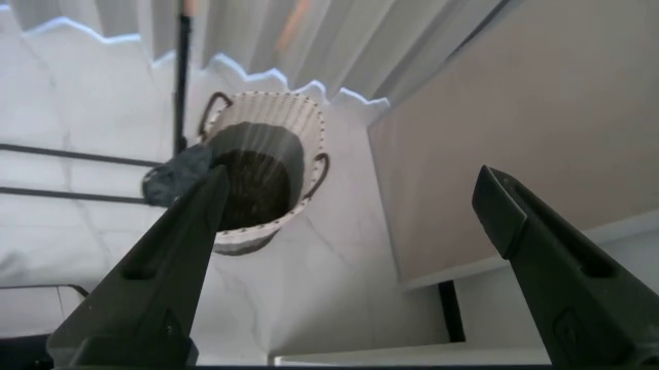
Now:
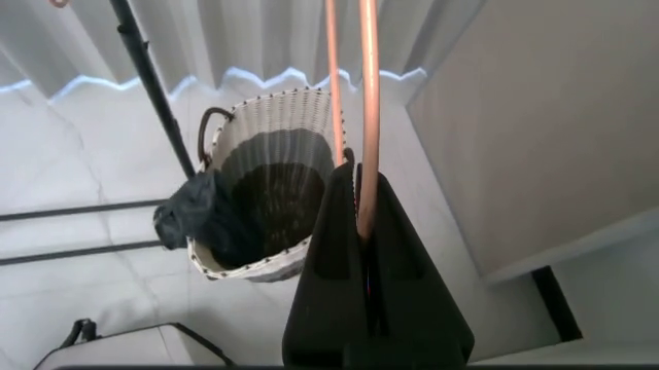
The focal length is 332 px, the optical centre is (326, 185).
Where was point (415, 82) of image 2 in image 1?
[378, 109]
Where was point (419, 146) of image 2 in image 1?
[371, 164]
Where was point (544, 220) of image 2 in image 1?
[456, 243]
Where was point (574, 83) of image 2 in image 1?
[497, 144]
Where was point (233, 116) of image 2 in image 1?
[231, 103]
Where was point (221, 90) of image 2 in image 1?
[206, 72]
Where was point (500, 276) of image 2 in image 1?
[415, 284]
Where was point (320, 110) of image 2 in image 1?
[303, 116]
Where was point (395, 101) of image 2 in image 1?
[359, 121]
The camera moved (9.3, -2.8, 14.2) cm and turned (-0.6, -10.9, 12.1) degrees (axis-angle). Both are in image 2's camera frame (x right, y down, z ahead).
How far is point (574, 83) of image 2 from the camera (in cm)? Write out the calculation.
Match in image 1: (497, 144)
Lens distortion: small
Corrected for the turn = (497, 144) rotated by (0.6, 10.9, -12.1) degrees = (572, 88)
Disparity in y = 88 - 83 = 5 px, too small to triangulate
Depth: about 79.8 cm
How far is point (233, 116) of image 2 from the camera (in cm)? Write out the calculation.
Match in image 1: (231, 103)
Lens distortion: small
Corrected for the turn = (231, 103) rotated by (0.6, 10.9, -12.1) degrees = (281, 117)
Disparity in x = 281 - 233 = 48 px
Pixels from centre = 281 - 326 = -45 px
Depth = (focal length * move right - pixels from centre * move ahead) / disparity = (332 * 9.3 - (-45) * 14.2) / 48 = (3087.6 - (-639)) / 48 = 3726.6 / 48 = 77.6 cm
